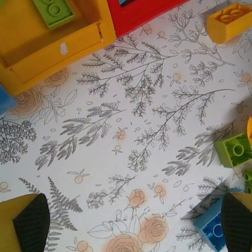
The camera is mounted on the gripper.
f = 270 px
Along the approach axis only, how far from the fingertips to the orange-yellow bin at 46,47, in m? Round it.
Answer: around 0.18 meters
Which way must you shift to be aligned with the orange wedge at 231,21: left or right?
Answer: right
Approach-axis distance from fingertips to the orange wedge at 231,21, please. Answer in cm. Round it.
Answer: around 25 centimeters
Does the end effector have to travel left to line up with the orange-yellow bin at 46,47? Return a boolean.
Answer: true
